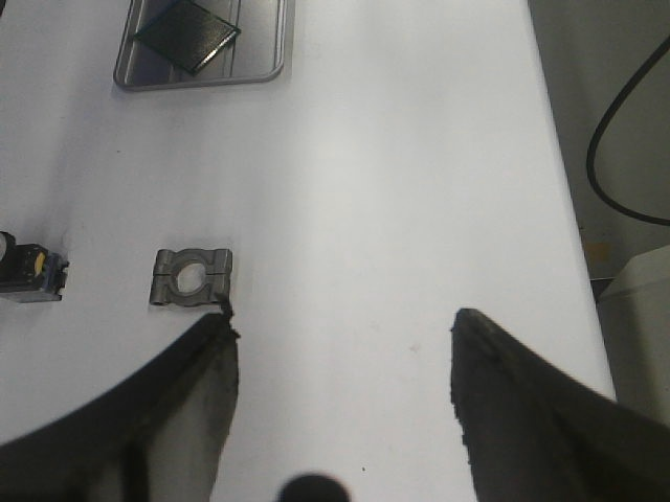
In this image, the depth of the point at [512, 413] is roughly 88 millimeters.
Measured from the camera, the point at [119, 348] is 344 millimeters away.
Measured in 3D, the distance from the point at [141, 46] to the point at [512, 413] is 459 millimeters.
